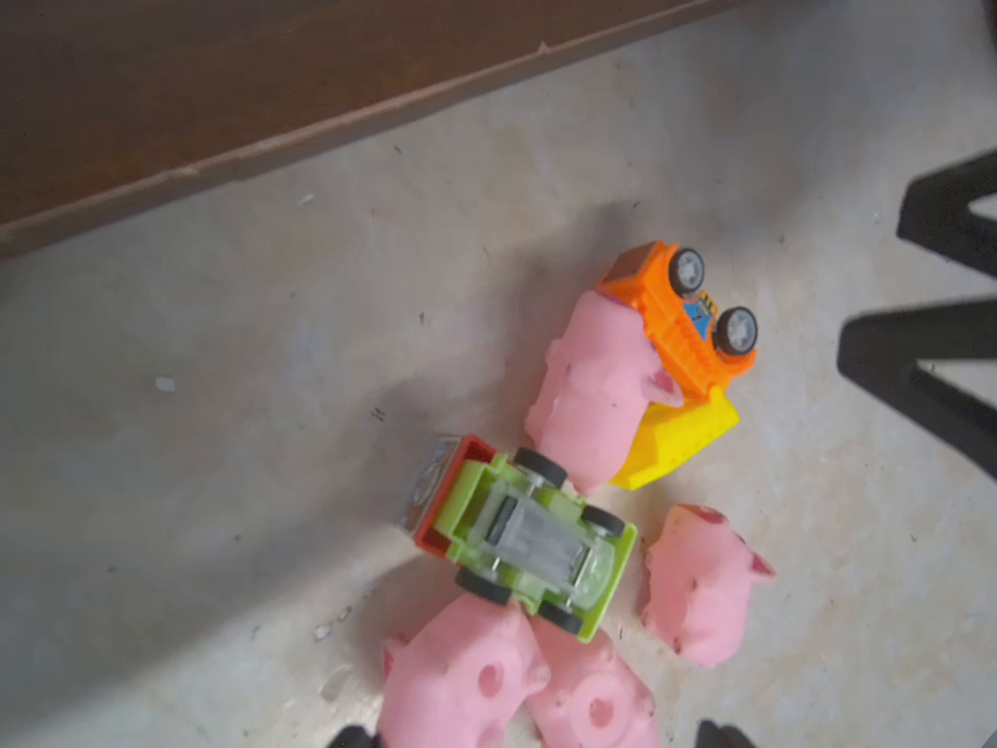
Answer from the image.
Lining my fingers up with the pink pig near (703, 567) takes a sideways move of 0.053 metres right.
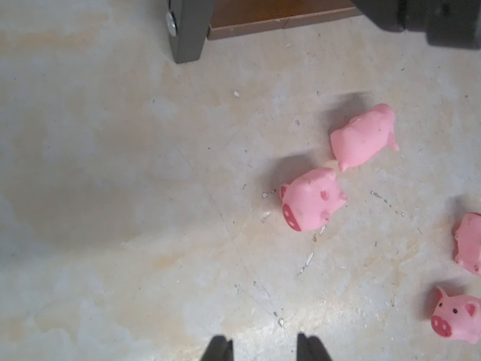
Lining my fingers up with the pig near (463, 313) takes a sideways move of 0.147 metres right.
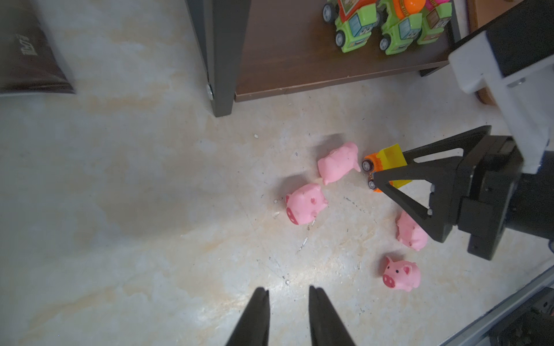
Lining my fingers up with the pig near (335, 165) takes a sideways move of 0.053 metres right.
